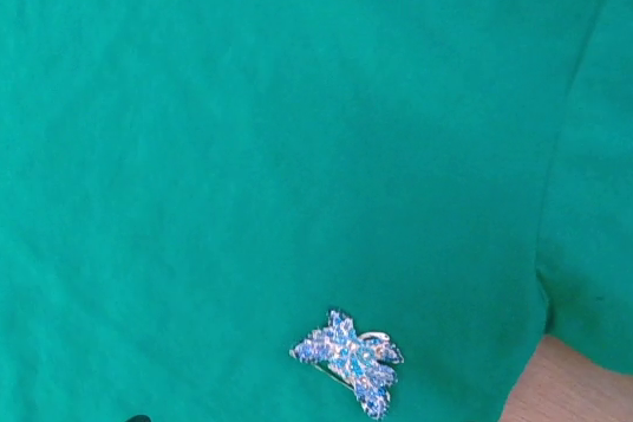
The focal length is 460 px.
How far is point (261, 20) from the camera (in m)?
0.19
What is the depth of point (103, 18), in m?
0.19
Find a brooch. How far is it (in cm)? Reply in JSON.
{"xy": [351, 358], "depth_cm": 16.8}
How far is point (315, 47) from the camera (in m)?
0.18
